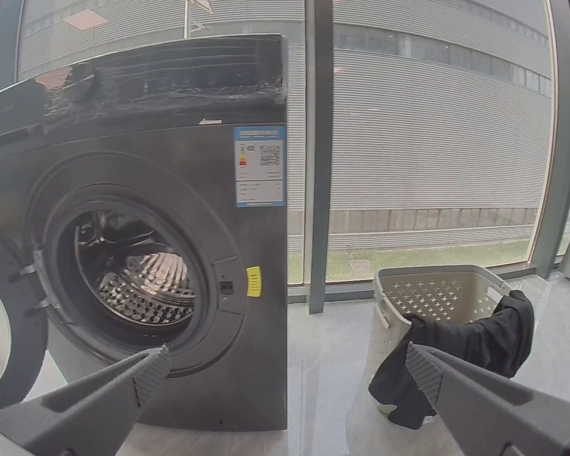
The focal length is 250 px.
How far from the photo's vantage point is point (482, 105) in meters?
0.93

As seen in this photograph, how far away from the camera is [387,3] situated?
2.494 feet

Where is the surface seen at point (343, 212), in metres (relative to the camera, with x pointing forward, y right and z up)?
(1.065, 0.247, 0.064)

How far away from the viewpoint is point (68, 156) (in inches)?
11.94

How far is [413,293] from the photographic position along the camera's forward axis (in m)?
0.70

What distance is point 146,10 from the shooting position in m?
0.72

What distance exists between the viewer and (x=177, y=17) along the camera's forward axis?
75.0 cm

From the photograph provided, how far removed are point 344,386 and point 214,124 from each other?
0.78 metres

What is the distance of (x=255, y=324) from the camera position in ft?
1.37

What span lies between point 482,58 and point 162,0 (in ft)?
4.66

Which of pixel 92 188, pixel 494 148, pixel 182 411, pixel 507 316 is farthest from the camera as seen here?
pixel 494 148

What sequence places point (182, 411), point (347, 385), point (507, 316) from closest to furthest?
point (507, 316) < point (182, 411) < point (347, 385)

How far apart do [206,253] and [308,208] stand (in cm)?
61.1

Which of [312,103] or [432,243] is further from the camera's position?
[432,243]

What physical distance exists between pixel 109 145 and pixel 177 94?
12.5 centimetres

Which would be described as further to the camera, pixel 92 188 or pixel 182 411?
pixel 182 411

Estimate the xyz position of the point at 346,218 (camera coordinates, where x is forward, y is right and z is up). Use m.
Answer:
(1.074, 0.266, 0.041)

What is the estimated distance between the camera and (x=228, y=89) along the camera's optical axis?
288 mm

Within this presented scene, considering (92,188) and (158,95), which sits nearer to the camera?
(158,95)

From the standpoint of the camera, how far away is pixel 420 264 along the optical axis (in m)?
1.19

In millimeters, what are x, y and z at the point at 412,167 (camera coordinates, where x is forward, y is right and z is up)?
(1014, 555, 263)

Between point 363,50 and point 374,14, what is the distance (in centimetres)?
16.9

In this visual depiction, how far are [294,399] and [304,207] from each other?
0.69 meters
